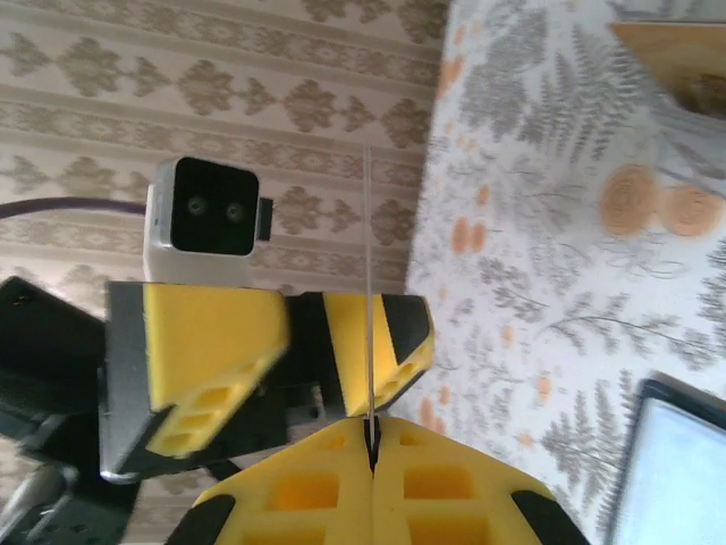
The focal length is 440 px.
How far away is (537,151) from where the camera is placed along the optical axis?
0.330 meters

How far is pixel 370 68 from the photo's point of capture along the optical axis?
23.66 inches

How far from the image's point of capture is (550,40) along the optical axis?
1.070 ft

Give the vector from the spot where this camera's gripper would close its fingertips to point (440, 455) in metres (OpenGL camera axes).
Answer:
(0.011, 0.005, 0.020)

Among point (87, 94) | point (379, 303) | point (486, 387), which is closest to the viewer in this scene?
point (379, 303)

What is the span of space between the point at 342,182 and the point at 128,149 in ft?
0.918

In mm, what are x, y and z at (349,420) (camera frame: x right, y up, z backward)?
(-3, -30, -88)

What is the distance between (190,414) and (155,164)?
537 mm

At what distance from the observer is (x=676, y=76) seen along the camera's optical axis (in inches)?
5.63

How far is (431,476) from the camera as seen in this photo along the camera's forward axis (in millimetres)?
71

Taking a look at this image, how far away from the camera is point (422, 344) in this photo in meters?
0.166

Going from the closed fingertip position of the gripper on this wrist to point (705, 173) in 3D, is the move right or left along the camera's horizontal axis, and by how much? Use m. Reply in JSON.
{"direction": "right", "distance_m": 0.135}

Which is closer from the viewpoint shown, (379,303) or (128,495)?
(379,303)

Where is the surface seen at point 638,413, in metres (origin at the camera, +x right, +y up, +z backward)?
(0.136, -0.071, -0.219)

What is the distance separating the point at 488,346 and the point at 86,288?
1.720ft

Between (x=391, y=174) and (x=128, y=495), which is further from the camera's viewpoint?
(x=391, y=174)

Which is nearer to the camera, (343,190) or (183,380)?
(183,380)

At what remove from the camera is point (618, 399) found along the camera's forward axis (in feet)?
0.764

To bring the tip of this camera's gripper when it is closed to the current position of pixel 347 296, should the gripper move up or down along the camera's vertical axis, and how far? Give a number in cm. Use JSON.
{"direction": "up", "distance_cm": 2.4}

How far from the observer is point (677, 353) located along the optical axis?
202mm

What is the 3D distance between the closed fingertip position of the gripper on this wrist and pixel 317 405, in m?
0.131

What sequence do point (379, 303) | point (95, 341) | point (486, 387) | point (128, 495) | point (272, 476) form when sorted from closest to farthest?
point (272, 476), point (379, 303), point (95, 341), point (128, 495), point (486, 387)

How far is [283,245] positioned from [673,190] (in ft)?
1.623

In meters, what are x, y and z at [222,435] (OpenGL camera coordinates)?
(-0.056, -0.063, -0.171)

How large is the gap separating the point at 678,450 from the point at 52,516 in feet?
1.021

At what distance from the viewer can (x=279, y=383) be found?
200 mm

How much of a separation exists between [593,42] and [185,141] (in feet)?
1.587
